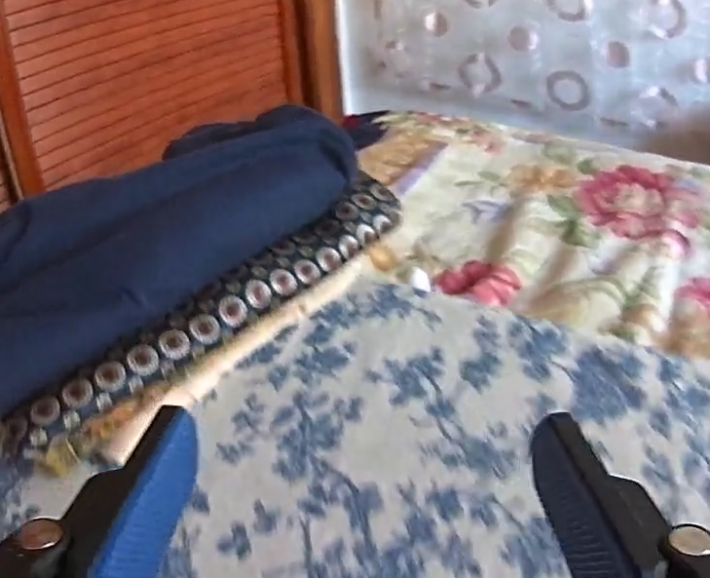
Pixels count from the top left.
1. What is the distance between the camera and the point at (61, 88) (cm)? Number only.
79.8
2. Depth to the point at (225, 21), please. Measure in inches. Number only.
41.4
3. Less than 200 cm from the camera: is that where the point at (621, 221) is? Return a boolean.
True
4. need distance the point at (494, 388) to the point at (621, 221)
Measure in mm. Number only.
779
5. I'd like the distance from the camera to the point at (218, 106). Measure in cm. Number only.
110.8
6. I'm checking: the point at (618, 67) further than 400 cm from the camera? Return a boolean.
False
